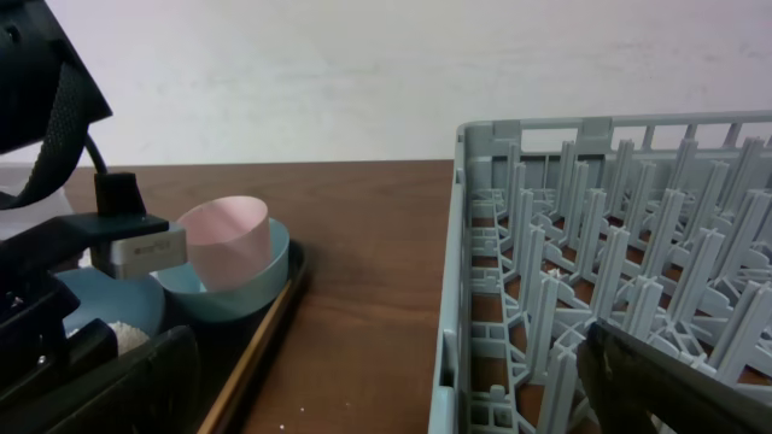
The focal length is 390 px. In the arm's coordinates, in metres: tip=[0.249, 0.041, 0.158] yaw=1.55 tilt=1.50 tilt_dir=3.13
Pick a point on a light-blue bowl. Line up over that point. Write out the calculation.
Light-blue bowl: at (218, 306)
Going straight down, the gripper lands: below the image
Offset right in the image ≈ -0.153 m
Offset up in the image ≈ 0.177 m
Image right, in the arm's axes = (cos(yaw), sin(yaw)) = (cos(1.55), sin(1.55)) = (0.021, 1.000)
Image up, in the arm's axes = (-sin(yaw), cos(yaw)) = (-1.000, 0.021)
Move = offset right × image right + offset up × image up = -0.153 × (0.021, 1.000) + 0.177 × (-1.000, 0.021) = (-0.180, -0.149) m
New position = tip + move = (0.249, 0.041) + (-0.180, -0.149) = (0.069, -0.108) m
Length of the move = √((-0.180)² + (-0.149)²) = 0.234 m
Already lined up (within 0.02 m)? 0.234 ≥ 0.02, so no
